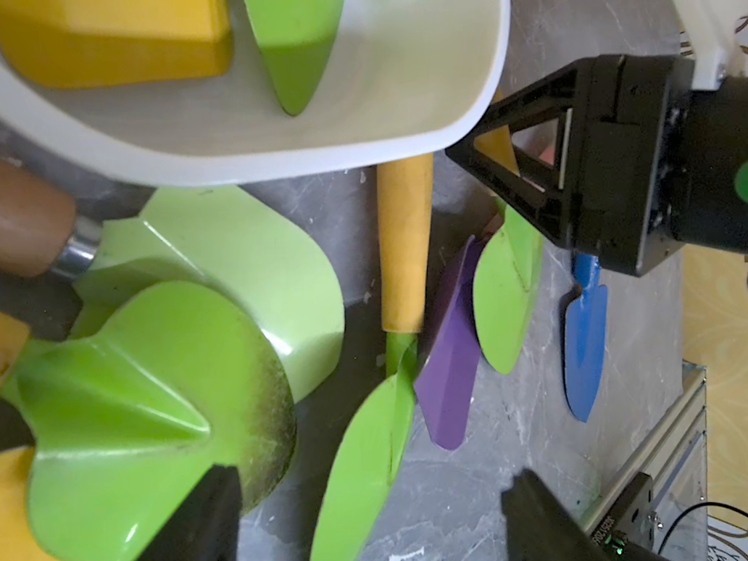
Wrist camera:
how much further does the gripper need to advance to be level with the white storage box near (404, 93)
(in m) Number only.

0.115

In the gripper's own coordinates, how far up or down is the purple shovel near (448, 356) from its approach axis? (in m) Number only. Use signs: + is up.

-0.069

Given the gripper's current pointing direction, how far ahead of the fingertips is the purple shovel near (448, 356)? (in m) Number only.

0.116

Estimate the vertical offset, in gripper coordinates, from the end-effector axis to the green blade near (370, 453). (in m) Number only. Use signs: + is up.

-0.067

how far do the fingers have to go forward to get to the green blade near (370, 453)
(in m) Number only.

0.063

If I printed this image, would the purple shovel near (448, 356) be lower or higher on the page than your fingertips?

higher

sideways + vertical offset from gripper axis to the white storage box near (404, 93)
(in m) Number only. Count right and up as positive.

[0.016, 0.047]

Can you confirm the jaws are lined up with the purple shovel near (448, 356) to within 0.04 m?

no

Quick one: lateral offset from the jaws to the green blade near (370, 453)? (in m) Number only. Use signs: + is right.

0.004

